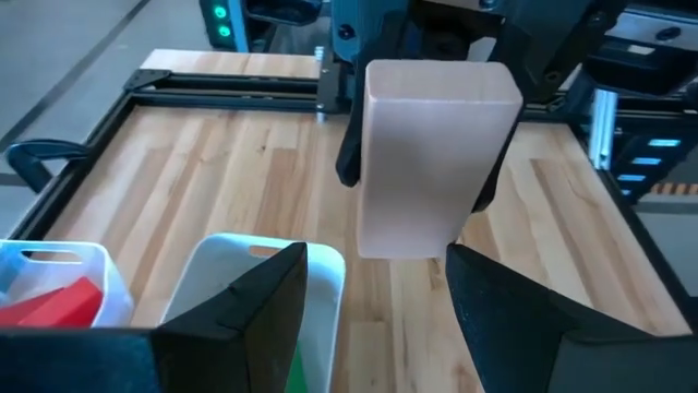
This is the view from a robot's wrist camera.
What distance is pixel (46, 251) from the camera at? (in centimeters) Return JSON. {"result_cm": 34.1}
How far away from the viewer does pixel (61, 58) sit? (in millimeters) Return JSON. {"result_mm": 2260}
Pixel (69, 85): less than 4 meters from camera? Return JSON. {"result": true}
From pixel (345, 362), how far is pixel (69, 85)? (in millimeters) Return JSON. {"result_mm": 2541}
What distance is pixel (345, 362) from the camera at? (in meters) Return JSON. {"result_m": 0.338}
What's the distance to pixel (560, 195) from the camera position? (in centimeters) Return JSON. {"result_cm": 48.6}
